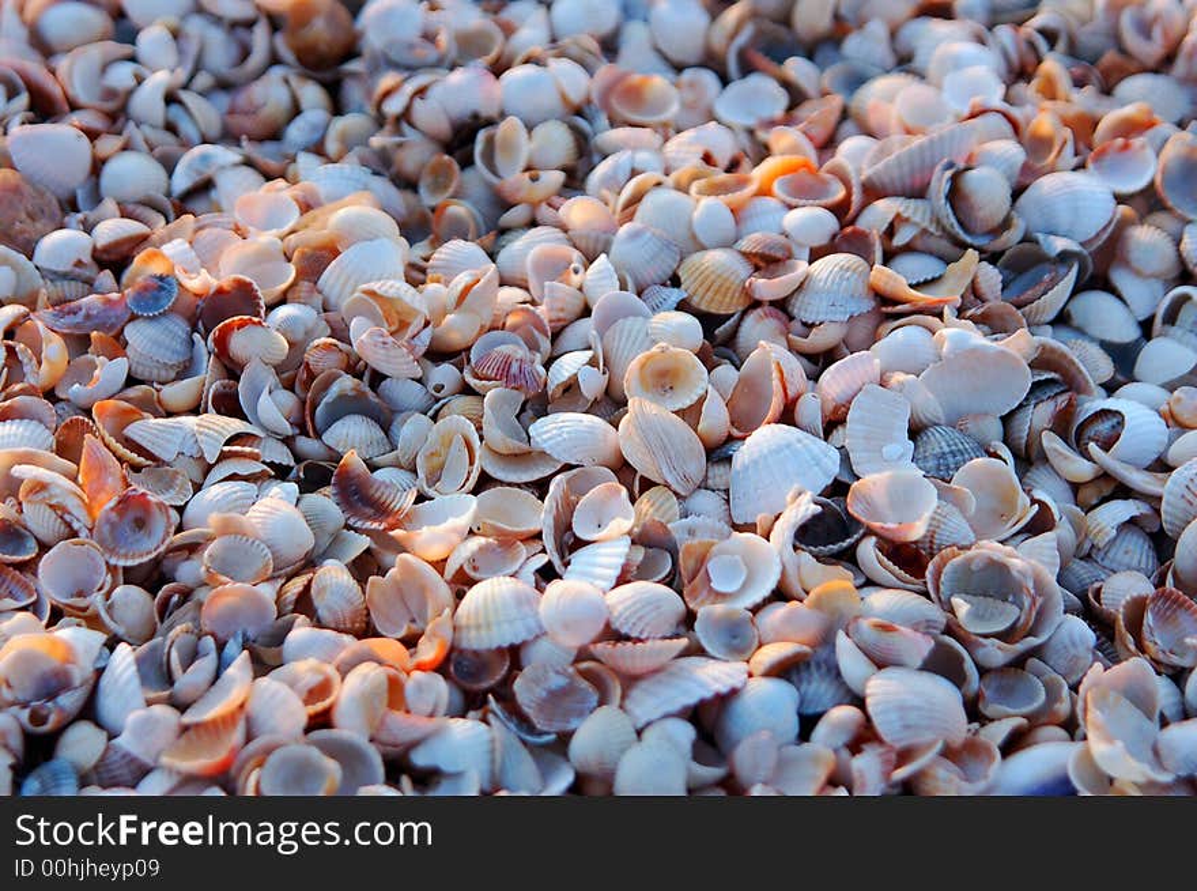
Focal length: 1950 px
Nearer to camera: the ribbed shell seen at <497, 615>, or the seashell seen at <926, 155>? The ribbed shell.
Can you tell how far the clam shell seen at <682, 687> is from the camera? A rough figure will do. 400 millimeters.
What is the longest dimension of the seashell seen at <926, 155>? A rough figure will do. 39 millimeters.
